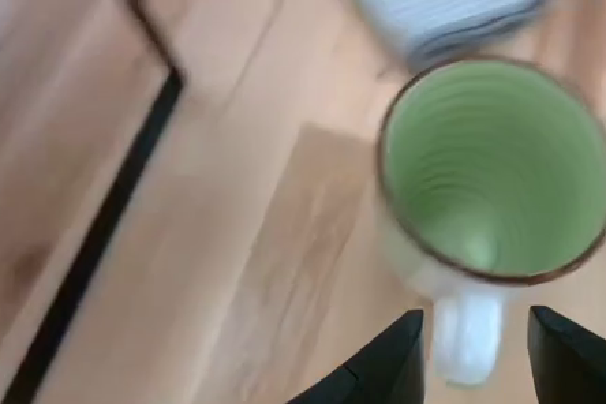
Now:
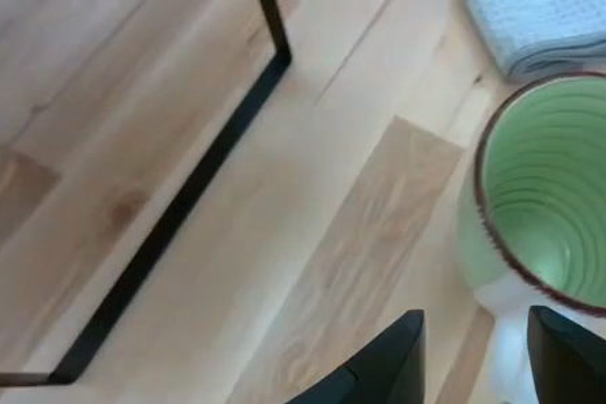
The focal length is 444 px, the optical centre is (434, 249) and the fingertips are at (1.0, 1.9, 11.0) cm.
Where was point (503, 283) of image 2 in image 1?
[426, 270]
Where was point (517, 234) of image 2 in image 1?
[440, 219]
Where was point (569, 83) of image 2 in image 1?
[456, 69]
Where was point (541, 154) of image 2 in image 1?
[446, 139]
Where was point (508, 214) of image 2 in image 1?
[430, 202]
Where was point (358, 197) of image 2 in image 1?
[278, 210]
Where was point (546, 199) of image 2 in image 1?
[461, 182]
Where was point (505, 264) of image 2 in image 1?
[421, 252]
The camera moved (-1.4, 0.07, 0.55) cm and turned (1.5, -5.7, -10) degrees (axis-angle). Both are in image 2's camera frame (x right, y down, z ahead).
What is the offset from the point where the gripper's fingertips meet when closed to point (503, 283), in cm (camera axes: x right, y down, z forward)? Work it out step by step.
Match in image 1: (426, 270)
Lens distortion: small
With the camera's turn undone = (426, 270) rotated by (-1.5, 5.7, 10) degrees = (465, 284)
Disparity in x = 465 - 503 = -38 px
Pixels from centre = 465 - 434 = 31 px
Depth = (focal length · move right - pixels from centre · move ahead) / disparity = (444 · (-1.4) - 31 · 0.55) / (-38) = (-621.6 - 17.05) / (-38) = -638.65 / (-38) = 16.8 cm
Right of the camera = (x - centre x) · depth / focal length = (503 - 434) · 16.8 / 444 = 2.6 cm
Down from the camera = (y - centre y) · depth / focal length = (283 - 249) · 16.8 / 444 = 1.3 cm
Offset = (right, down, depth) - fingertips = (2.6, 1.3, 16.8) - (1.0, 1.9, 11.0) = (1.6, -0.6, 5.8) cm
Between the fingers? no
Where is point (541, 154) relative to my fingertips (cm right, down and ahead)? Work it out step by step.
Match in image 1: (446, 139)
Lens distortion: small
With the camera's turn undone = (446, 139) rotated by (-1.5, 5.7, 10) degrees = (508, 158)
Disparity in x = 508 - 541 = -33 px
Pixels from centre = 508 - 434 = 74 px
Depth = (focal length · move right - pixels from centre · move ahead) / disparity = (444 · (-1.4) - 74 · 0.55) / (-33) = (-621.6 - 40.7) / (-33) = -662.3 / (-33) = 20.1 cm
Right of the camera = (x - centre x) · depth / focal length = (541 - 434) · 20.1 / 444 = 4.8 cm
Down from the camera = (y - centre y) · depth / focal length = (154 - 249) · 20.1 / 444 = -4.3 cm
Offset = (right, down, depth) - fingertips = (4.8, -4.3, 20.1) - (1.0, 1.9, 11.0) = (3.8, -6.2, 9.1) cm
Between the fingers? no
